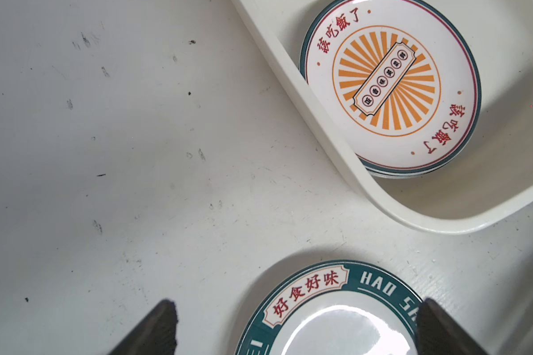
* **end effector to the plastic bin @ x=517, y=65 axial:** 11.2 inches
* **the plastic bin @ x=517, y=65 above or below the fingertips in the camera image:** above
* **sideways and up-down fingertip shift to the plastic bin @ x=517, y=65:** 10.1 inches right, 0.2 inches up
